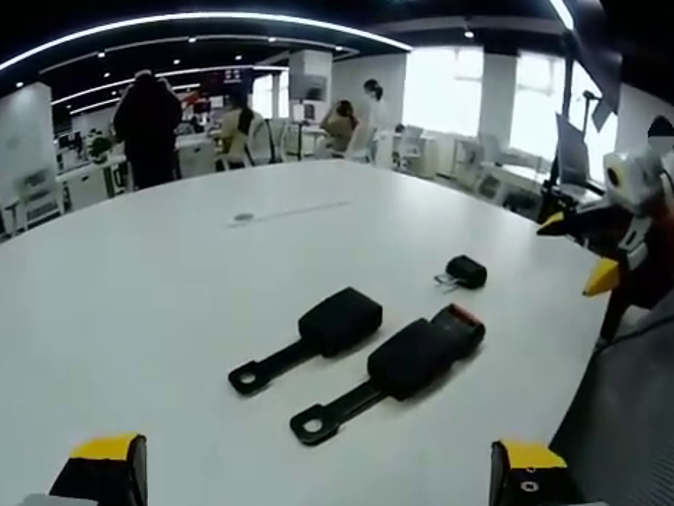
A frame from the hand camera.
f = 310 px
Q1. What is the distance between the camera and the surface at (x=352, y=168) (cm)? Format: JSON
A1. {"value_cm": 106.9}

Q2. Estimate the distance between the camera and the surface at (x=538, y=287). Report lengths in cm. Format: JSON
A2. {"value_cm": 42.0}

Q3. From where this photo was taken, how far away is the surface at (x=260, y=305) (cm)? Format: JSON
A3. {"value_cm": 33.9}

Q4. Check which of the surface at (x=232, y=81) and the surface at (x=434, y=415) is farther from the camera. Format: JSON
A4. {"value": "surface at (x=232, y=81)"}

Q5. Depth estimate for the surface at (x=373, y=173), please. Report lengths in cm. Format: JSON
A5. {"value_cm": 102.8}

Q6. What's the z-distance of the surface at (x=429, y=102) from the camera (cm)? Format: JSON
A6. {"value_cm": 417.2}

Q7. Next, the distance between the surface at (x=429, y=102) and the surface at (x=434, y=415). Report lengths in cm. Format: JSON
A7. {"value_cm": 484.6}

